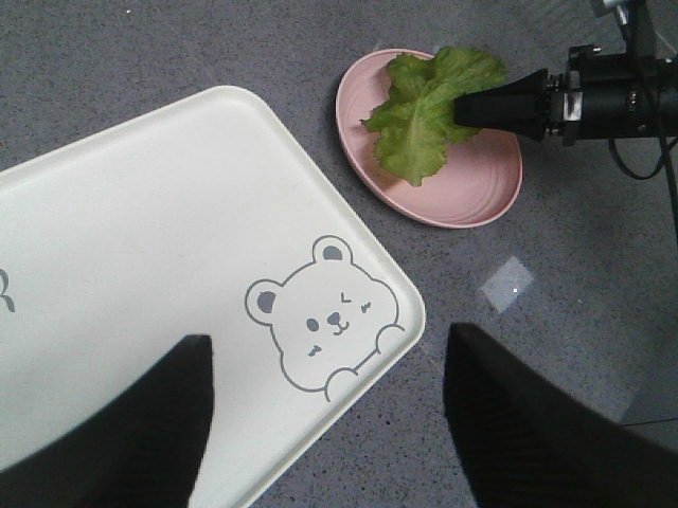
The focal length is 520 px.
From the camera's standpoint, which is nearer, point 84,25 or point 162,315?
point 162,315

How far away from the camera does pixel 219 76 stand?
466 millimetres

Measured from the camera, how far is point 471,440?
4.10 inches

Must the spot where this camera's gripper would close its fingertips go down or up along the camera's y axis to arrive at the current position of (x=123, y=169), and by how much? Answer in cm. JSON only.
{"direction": "up", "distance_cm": 7.7}

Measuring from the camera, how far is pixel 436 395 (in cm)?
41.0

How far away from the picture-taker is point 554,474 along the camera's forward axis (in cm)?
7.0

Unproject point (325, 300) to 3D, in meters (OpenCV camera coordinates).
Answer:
(-0.001, 0.052, 0.405)

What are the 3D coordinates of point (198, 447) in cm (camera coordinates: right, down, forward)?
(-2.6, 4.4, 10.7)

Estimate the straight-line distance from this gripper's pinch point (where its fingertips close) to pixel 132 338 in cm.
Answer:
25.8

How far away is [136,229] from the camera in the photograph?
14.71 inches

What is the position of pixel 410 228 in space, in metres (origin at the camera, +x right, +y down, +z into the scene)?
(0.075, -0.004, 0.471)

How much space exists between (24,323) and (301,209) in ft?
0.69

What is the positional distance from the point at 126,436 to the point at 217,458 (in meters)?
0.28

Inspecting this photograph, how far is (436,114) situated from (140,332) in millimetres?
303

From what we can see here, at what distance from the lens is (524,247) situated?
51.2cm

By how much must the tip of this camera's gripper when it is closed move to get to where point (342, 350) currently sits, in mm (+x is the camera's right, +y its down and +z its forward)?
(11, 58, 272)

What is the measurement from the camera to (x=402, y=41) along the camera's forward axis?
1.888 ft

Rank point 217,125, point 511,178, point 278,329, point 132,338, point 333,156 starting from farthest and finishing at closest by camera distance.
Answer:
1. point 511,178
2. point 333,156
3. point 217,125
4. point 278,329
5. point 132,338

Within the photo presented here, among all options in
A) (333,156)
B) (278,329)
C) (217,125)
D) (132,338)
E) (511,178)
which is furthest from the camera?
(511,178)

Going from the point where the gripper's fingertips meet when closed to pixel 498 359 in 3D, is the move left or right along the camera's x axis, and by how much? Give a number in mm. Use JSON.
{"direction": "right", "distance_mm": 32}

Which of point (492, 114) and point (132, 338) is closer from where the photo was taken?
point (132, 338)

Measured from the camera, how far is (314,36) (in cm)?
53.0

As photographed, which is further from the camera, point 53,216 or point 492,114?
point 492,114

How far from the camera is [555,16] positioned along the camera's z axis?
2.355ft

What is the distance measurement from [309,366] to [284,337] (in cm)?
2.8

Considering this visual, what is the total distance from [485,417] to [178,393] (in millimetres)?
56

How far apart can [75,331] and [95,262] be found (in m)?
0.05
